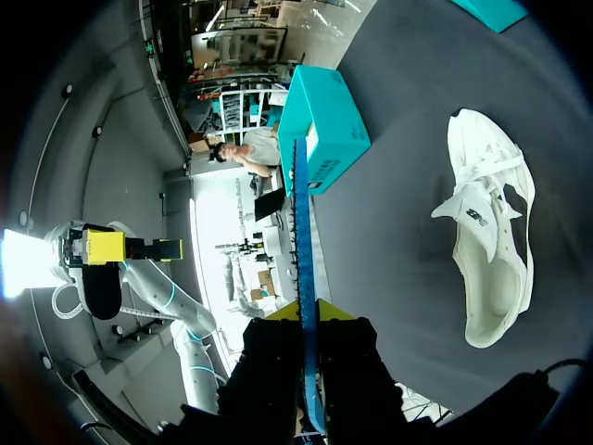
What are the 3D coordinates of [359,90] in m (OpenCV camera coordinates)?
(0.125, -0.360, 0.406)

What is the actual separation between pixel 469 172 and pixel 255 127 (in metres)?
4.336

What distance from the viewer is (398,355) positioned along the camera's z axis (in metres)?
0.404

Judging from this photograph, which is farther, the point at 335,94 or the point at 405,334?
the point at 335,94

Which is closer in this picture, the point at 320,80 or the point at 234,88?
the point at 320,80

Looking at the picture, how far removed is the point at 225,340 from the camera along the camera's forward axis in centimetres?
174.1

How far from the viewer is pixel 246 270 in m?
4.277

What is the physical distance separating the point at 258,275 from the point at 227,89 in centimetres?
390.6

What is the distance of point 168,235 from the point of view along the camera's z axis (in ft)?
13.259

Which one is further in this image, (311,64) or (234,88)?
(234,88)

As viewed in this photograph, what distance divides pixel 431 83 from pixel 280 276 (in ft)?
8.135

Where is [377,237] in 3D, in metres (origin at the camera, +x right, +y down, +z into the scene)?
(0.166, 0.024, 0.467)

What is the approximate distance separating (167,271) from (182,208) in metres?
1.669

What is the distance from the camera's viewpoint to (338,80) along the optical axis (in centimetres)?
44.3

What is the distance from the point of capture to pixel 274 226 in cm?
206.1

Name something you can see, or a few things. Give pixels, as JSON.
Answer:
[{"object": "insole", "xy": [303, 279]}, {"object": "shoe", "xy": [491, 251]}]

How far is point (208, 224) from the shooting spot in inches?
172.90

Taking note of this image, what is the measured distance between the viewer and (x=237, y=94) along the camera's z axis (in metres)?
2.588
